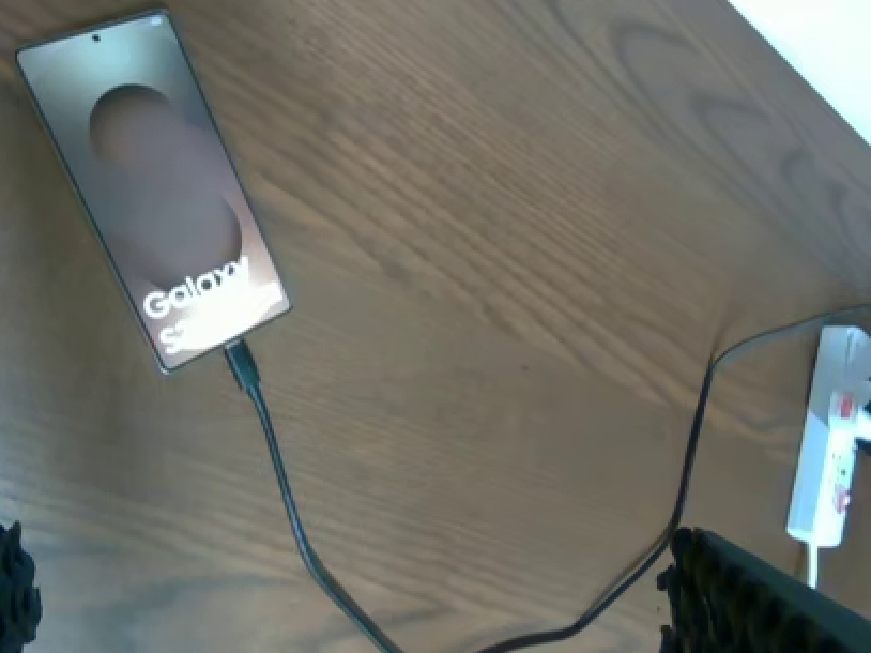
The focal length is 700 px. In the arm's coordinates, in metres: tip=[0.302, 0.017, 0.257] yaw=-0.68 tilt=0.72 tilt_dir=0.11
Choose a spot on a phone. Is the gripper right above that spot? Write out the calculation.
Phone: pixel (112, 84)
Spot straight below the gripper: (59, 408)
Gap right in the picture: about 0.018 m
Gap up in the picture: about 0.152 m
Picture right, in the arm's axes = (cos(yaw), sin(yaw)) = (cos(-0.68), sin(-0.68)) = (0.778, -0.629)
Picture up, in the arm's axes = (-sin(yaw), cos(yaw)) = (0.629, 0.778)
Move = gap right * picture right + gap up * picture up = 0.018 * (0.778, -0.629) + 0.152 * (0.629, 0.778) = (0.110, 0.107) m
New position = tip + move = (0.302, 0.017) + (0.110, 0.107) = (0.412, 0.124) m
Length of the move = sqrt(0.110^2 + 0.107^2) = 0.153 m
Lined up (within 0.02 m)? 0.153 >= 0.02, so no
